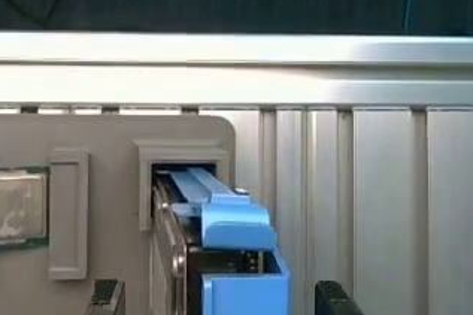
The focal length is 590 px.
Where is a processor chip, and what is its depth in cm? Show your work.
Location: (9, 218)
Endpoints: (9, 169), (9, 247)
Size in the image = 247 - 169 = 78 px
Real size ≈ 3.6 cm
Distance = focal length * real size / size in the image = 590 * 3.6 / 78 = 27.2 cm
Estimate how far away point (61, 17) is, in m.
1.120
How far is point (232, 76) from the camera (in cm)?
30.0
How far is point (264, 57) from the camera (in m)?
0.301
